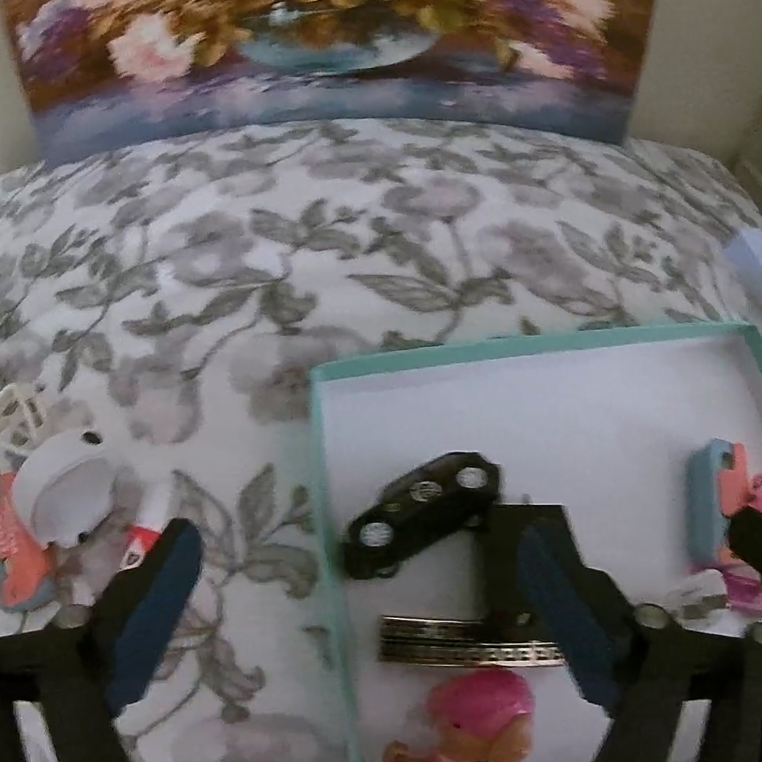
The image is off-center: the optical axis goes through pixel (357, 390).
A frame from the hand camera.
[request] Give the 3D coordinates of the pink doll relative to the camera origin, in inches, with the axis convention x right, y up, z forward.
[reply] 1.5, -5.2, 5.0
[request] Estimate the offset from the camera to the black toy car in inches, expressed along x right, y up, z forward.
[reply] 1.0, -1.6, 6.6
